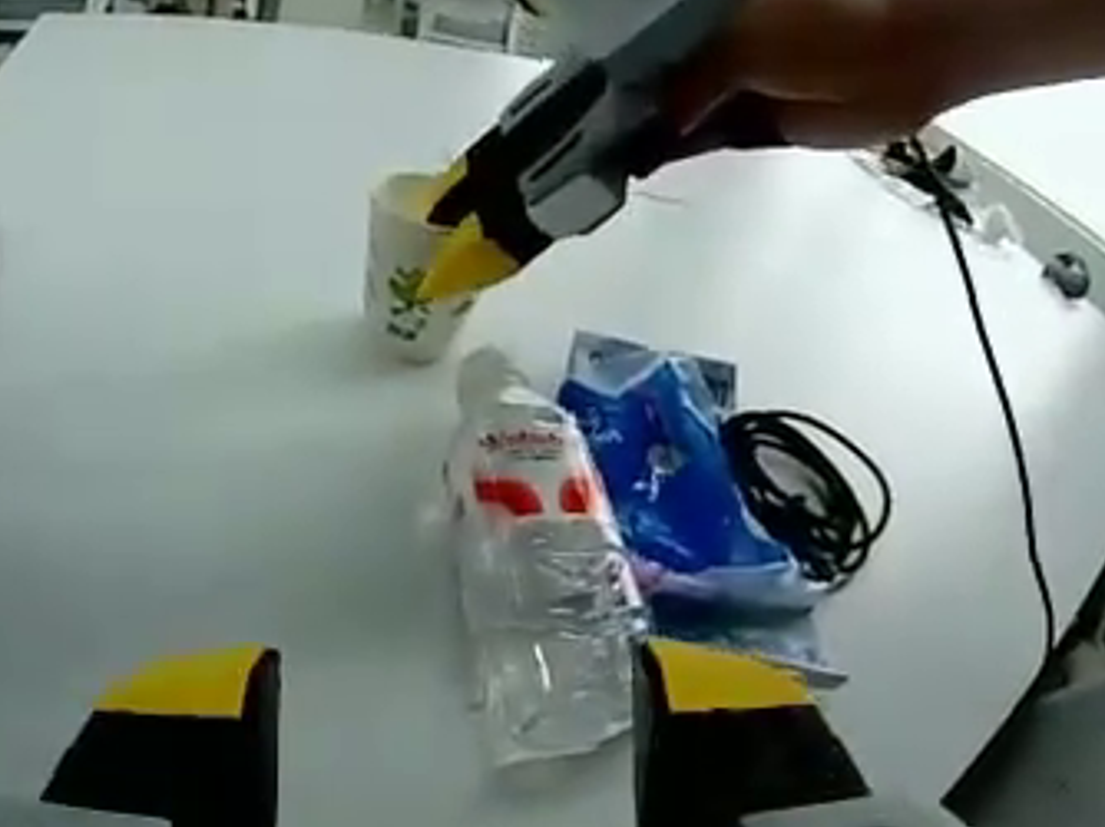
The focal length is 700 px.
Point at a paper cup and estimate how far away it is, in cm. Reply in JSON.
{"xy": [418, 332], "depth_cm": 35.0}
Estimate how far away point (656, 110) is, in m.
0.241
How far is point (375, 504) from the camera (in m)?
0.278
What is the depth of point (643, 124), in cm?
24.2
